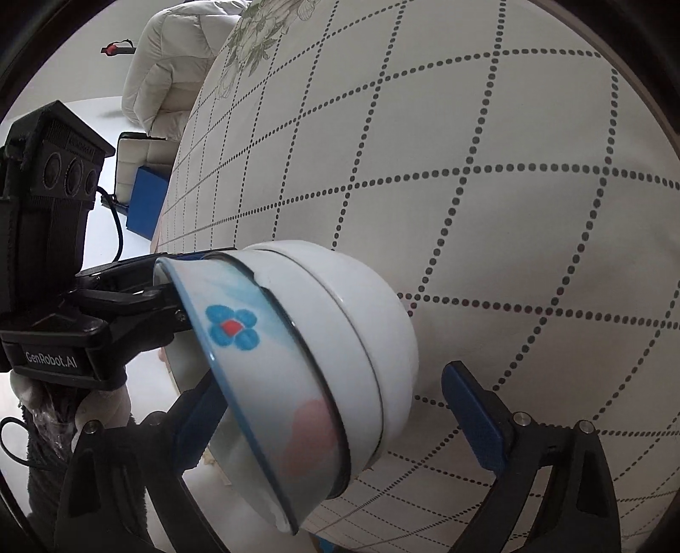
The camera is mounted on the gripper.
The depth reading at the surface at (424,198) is 10.8 cm.
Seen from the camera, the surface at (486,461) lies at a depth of 6.3 cm.
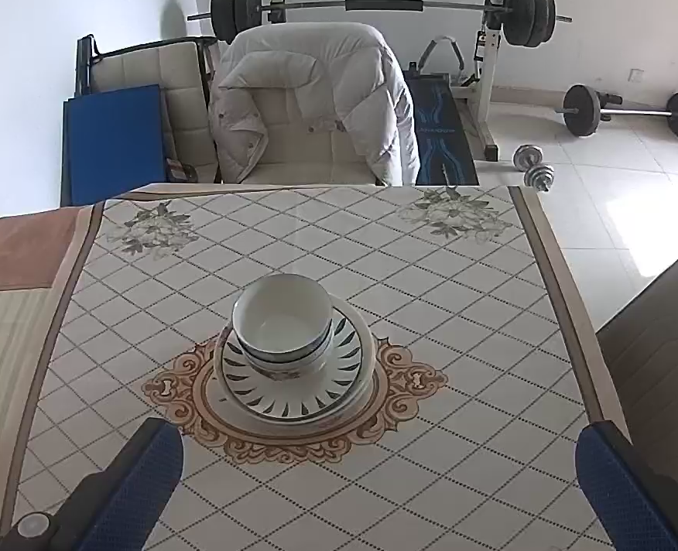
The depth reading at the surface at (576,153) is 218.3 cm.
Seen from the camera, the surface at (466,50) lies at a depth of 222.6 cm.
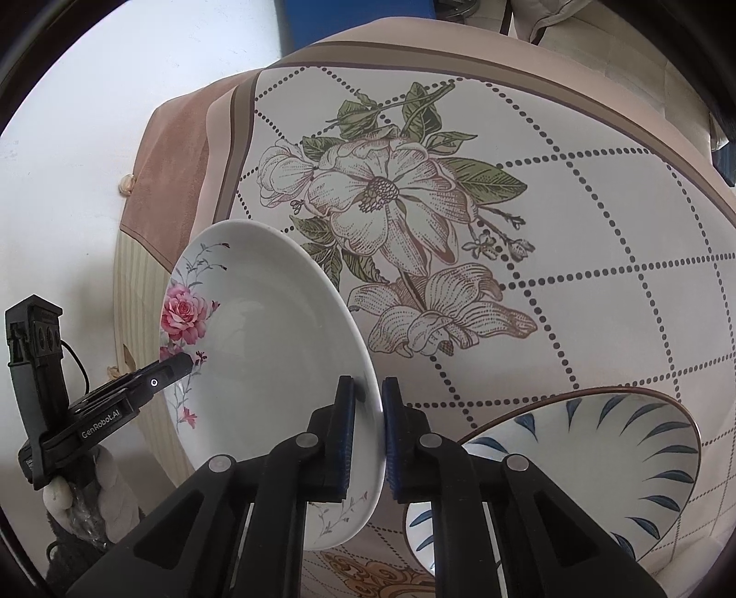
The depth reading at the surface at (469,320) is 12.9 cm.
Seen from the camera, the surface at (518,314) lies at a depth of 11.8 cm.
